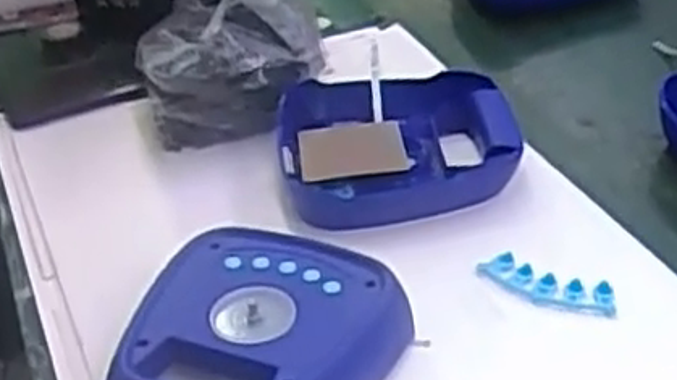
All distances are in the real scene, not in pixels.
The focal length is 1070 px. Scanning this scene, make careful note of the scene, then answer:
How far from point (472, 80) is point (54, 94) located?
1.338ft

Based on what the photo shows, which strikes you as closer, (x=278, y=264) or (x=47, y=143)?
(x=278, y=264)

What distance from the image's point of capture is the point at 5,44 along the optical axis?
1.083 meters

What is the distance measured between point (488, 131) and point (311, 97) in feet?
0.485

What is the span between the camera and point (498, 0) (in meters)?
1.084

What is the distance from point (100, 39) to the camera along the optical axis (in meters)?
1.031

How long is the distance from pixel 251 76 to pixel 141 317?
0.888 ft

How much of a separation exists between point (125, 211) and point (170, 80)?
163mm

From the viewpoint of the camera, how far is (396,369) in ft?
2.139

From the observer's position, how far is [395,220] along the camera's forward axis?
780 mm

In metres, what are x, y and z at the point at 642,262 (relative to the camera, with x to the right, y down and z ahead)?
(0.195, 0.047, 0.691)

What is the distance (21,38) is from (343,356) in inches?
23.82

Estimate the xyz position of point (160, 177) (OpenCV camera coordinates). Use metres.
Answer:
(-0.150, -0.011, 0.908)

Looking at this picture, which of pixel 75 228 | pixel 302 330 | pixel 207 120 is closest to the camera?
pixel 302 330

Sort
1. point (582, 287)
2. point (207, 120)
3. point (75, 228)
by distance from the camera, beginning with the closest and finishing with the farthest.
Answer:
point (582, 287), point (207, 120), point (75, 228)

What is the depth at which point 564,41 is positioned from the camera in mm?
1051

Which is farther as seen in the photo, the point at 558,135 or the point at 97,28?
the point at 97,28

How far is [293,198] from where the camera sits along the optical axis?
0.781 meters

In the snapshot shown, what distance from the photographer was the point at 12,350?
53.56 inches

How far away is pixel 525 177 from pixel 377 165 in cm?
11.2

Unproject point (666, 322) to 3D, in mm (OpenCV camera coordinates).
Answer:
(202, 82, 660)

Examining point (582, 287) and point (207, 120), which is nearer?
point (582, 287)

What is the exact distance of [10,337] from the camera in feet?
4.411
